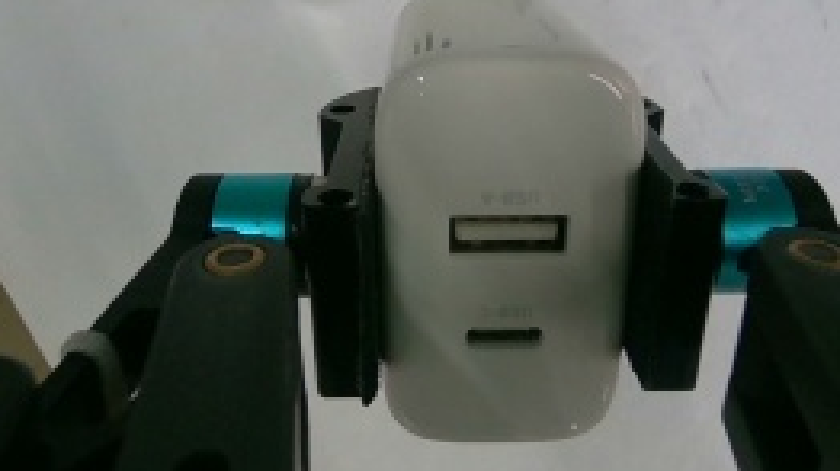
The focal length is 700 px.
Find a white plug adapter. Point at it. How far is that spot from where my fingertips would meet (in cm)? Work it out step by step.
Where the fingertips would meet: pixel (471, 187), depth ≈ 11.2 cm
White plug adapter: pixel (508, 123), depth ≈ 8.4 cm
Ahead = object depth - fingertip depth = 8.4 - 11.2 = -2.8 cm
Right of the fingertips ≈ 0.2 cm
Down from the fingertips ≈ -0.9 cm
Distance = √(ahead² + right² + down²) = √((-2.8)² + 0.2² + (-0.9)²) = 2.9 cm
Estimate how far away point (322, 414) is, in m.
0.227
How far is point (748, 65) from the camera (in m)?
0.242
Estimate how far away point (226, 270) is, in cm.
7.2
